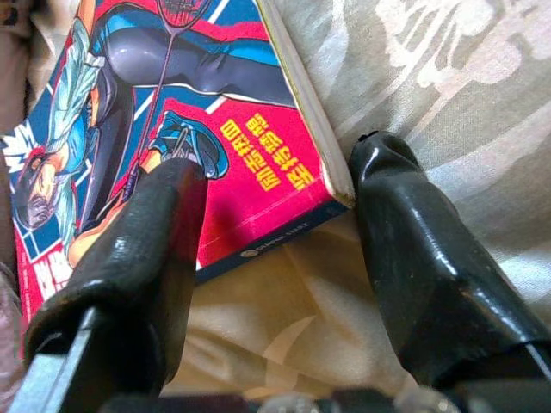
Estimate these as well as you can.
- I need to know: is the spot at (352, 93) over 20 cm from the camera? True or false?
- False.
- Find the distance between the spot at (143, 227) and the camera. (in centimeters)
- Approximately 6.0 cm.
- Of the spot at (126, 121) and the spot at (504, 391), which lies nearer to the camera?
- The spot at (504, 391).
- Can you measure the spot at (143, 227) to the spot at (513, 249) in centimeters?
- Approximately 8.0 cm.
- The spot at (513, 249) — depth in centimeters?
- Approximately 7.8 cm.
